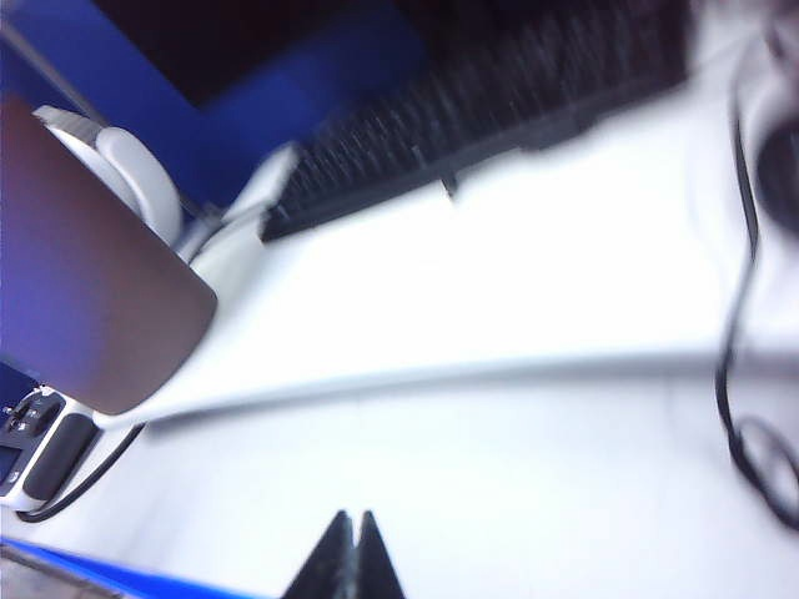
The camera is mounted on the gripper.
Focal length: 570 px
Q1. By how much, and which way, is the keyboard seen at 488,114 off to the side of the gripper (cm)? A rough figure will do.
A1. 7 to the right

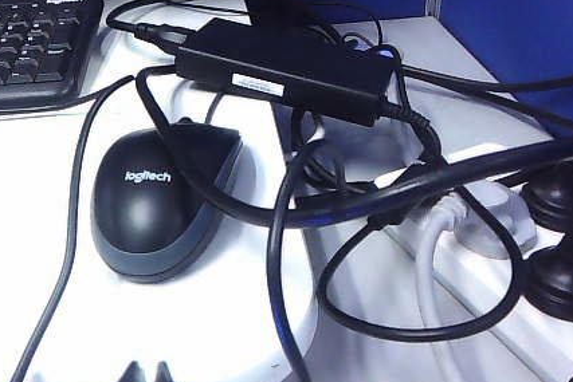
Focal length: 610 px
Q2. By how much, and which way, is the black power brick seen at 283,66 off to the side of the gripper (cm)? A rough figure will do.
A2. 5 to the right

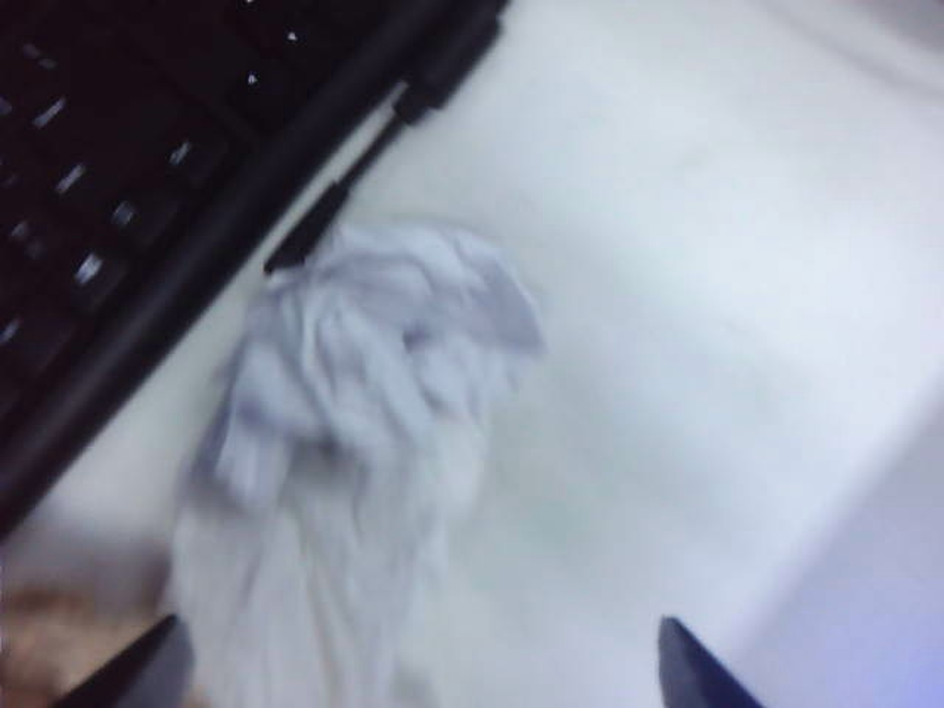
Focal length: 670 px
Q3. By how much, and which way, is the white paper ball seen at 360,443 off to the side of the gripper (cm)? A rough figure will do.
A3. 3 to the left

